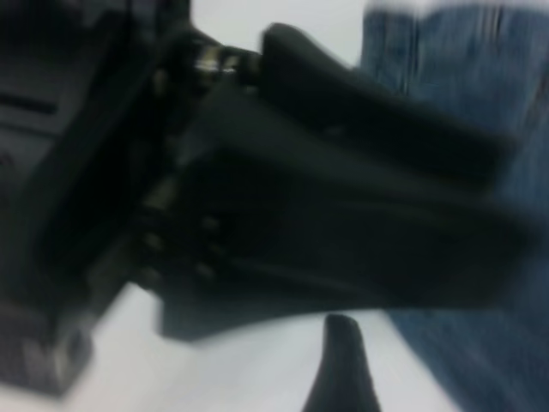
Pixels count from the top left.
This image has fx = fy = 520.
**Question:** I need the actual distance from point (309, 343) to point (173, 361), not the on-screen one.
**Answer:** Roughly 10.0 cm.

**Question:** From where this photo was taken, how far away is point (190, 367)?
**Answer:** Roughly 32.3 cm.

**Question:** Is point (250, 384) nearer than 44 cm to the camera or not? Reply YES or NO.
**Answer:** YES.

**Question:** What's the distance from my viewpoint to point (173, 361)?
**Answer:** Roughly 33.4 cm.

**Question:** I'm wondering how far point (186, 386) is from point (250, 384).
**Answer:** Roughly 4.6 cm.

